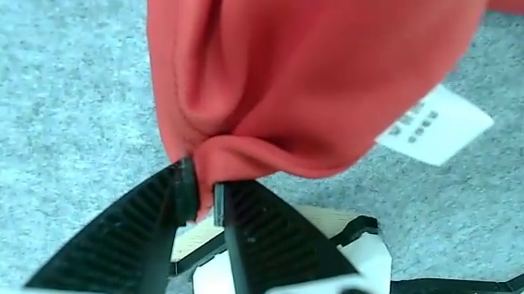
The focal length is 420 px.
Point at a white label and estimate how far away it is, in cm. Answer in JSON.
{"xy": [435, 126], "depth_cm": 17.3}
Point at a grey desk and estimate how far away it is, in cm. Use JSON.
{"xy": [29, 60], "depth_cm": 13.3}
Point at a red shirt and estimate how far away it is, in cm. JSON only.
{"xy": [324, 14], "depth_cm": 12.0}
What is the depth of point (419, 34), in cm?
12.3
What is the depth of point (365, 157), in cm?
18.0
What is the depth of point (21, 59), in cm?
13.2
